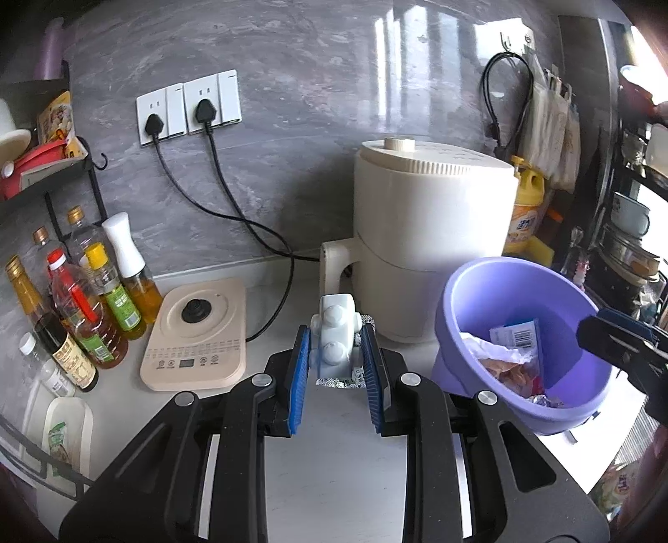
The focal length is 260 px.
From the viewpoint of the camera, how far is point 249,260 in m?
0.464

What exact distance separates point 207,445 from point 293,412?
32 mm

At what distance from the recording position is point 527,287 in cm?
23.3

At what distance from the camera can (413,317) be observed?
31.2 cm

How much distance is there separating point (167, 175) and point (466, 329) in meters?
0.486

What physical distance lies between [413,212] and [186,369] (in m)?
0.340

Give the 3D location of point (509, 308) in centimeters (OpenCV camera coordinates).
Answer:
(21.3, 4.9, 25.4)

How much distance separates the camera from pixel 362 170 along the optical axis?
0.298 meters

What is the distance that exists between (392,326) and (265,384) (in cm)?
28.3

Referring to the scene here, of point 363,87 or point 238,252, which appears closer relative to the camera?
point 363,87

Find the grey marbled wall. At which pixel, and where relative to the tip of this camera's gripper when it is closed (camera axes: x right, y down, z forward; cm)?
(292, 62), offset (-6.2, -34.8, 16.5)

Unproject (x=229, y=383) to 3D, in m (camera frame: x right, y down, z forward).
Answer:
(-0.132, 0.147, 0.284)

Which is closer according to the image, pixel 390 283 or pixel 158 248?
pixel 390 283

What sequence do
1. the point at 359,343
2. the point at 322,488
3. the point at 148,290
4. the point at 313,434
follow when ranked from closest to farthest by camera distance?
the point at 359,343
the point at 322,488
the point at 313,434
the point at 148,290

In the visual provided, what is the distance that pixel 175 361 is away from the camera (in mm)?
296

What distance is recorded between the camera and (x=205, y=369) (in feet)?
0.949

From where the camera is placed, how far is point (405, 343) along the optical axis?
34.3cm

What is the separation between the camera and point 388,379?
8.1 cm
